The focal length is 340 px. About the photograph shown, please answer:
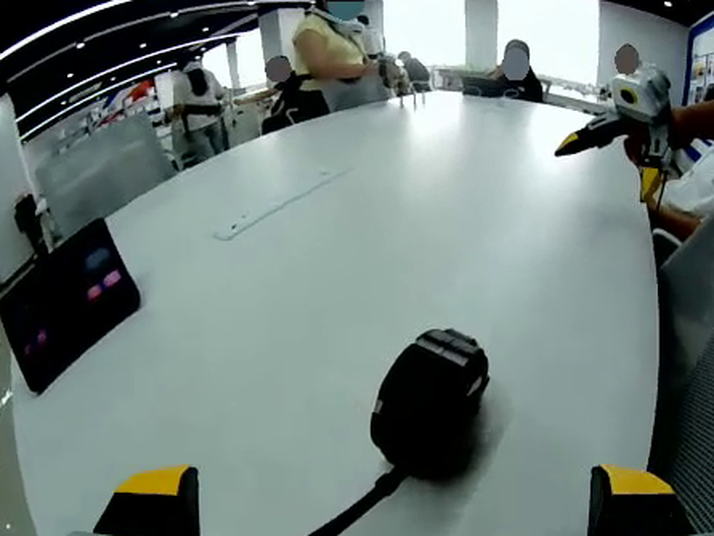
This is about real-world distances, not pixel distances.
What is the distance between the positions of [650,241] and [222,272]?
0.643 meters

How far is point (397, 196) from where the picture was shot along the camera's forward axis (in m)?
0.557

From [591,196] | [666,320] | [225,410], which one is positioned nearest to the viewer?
[225,410]

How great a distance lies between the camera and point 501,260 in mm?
380

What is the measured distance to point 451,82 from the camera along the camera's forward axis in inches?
192.08

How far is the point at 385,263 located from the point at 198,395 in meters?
0.251

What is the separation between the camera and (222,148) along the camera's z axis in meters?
2.967

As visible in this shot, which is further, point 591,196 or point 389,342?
point 591,196

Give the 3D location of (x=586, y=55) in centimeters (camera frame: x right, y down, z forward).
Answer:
(311.4, -331.4, 341.6)

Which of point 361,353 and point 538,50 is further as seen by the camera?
point 538,50

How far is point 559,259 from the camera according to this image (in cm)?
37.1

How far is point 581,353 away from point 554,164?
0.582 m

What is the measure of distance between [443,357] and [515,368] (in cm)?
12.6

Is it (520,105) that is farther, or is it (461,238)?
(520,105)

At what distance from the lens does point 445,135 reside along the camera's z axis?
2.933 ft

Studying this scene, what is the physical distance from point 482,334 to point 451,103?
144.1cm

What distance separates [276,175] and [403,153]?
0.293 meters

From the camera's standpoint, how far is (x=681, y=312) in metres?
0.264

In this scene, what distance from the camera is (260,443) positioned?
0.231m

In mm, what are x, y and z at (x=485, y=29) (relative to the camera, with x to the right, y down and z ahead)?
(1827, -3930, 4201)

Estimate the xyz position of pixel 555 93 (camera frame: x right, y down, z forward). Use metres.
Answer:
(2.388, -2.341, 3.394)

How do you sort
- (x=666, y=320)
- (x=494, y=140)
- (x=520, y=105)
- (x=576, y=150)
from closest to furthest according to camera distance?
(x=666, y=320) → (x=576, y=150) → (x=494, y=140) → (x=520, y=105)

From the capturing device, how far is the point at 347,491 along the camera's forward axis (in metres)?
0.193
